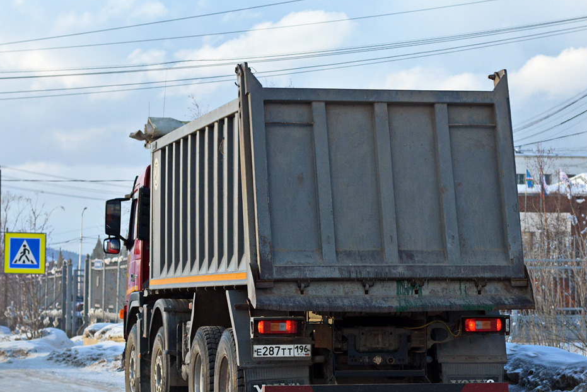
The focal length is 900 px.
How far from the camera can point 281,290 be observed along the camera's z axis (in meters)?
7.66

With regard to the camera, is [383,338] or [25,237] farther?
[25,237]

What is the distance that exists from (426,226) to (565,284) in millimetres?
7502

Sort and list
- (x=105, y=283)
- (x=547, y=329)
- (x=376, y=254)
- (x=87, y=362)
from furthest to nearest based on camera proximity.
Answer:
1. (x=105, y=283)
2. (x=87, y=362)
3. (x=547, y=329)
4. (x=376, y=254)

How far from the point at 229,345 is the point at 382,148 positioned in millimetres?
2282

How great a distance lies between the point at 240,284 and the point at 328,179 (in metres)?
1.21

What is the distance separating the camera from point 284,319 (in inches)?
304

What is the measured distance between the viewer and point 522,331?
1470cm

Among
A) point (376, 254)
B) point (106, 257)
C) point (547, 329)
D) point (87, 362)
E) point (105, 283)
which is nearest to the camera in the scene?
point (376, 254)

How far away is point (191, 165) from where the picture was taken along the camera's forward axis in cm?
988

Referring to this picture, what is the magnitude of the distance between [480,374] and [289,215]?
2.27 meters

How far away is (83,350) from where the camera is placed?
20406 millimetres

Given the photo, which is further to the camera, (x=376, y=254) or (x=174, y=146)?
(x=174, y=146)

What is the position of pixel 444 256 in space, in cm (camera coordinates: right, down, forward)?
(135, 54, 797)

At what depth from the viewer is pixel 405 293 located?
784 centimetres

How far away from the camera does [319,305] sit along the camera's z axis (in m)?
7.62

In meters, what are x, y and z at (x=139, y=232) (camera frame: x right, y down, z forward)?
(-2.02, 0.48, 11.85)

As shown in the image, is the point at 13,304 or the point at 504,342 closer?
the point at 504,342

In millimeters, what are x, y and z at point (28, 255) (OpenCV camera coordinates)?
(-6635, 1483, 22563)

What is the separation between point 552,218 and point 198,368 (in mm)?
16243

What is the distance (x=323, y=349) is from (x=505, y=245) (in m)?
1.89

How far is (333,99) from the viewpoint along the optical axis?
814cm

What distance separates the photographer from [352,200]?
7.98 meters
